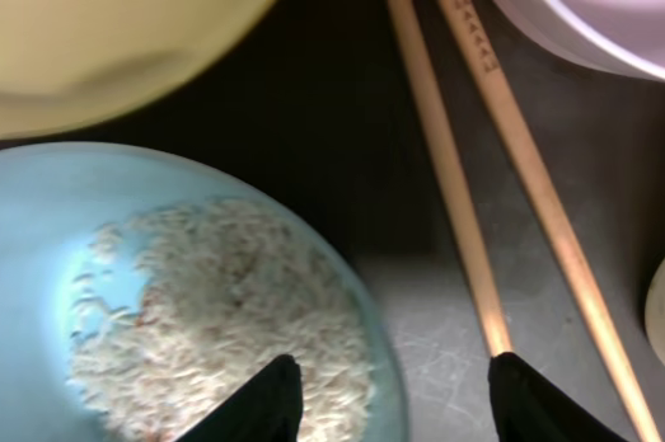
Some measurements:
Seen from the gripper's frame, the fingertips reach the light-blue bowl near column 61, row 188 by moving 8.7cm left, 3.4cm up and 3.1cm forward.
